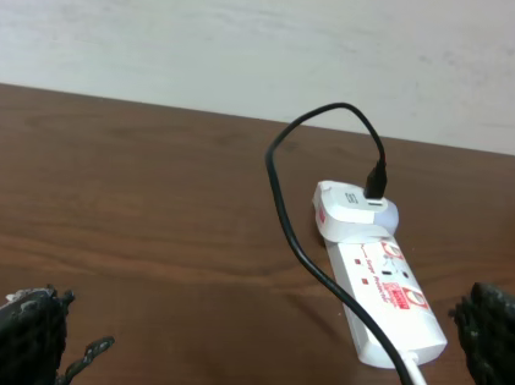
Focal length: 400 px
### At what distance from the camera does the white adapter seen at (355, 219) appear in cm? Leave out the unit.
34.2

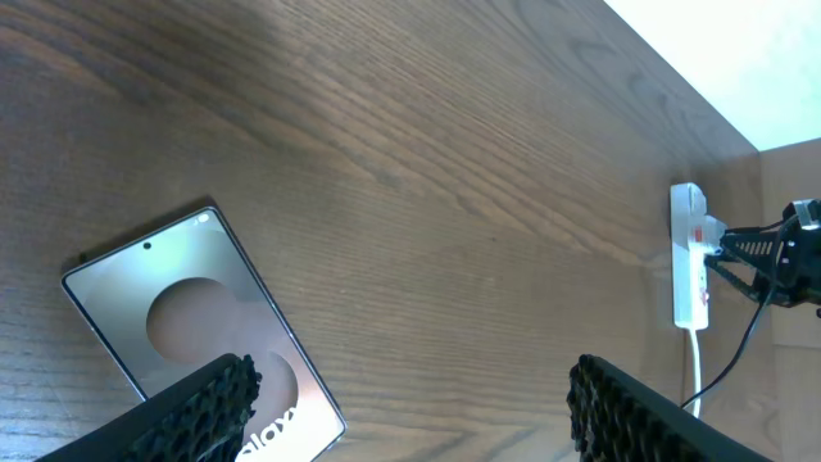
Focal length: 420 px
### At what distance from the camera does the phone seen at (172, 299) appear in cm? Leave out the unit.
22.1

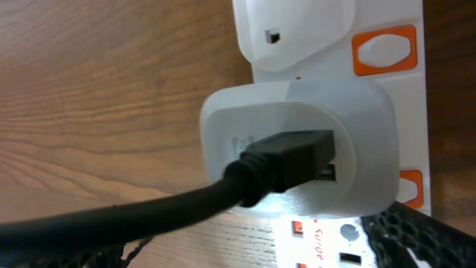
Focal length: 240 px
### At what distance from the camera does the white adapter seen at (253, 111) appear in cm? Leave out the unit.
8.0

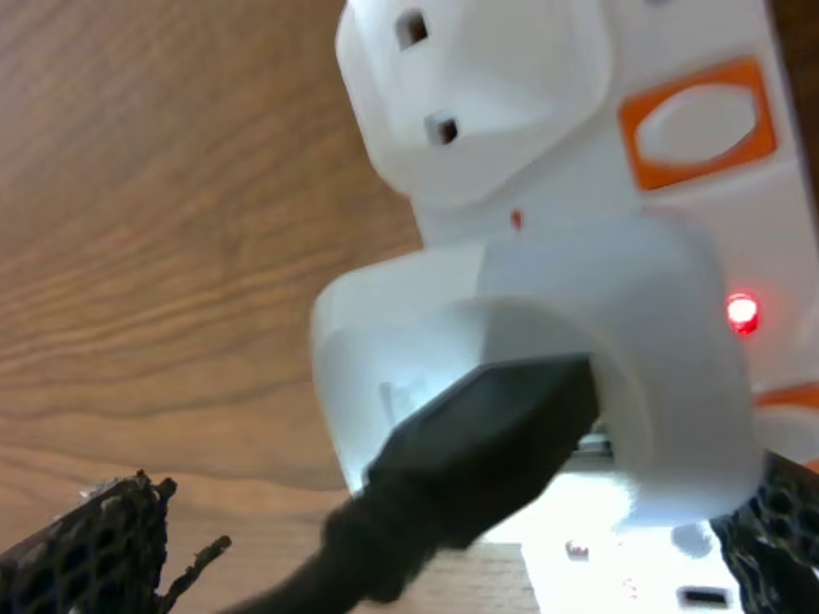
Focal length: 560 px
### At what distance from the camera does the white plug seen at (478, 77) appear in cm? Leave out the unit.
9.5

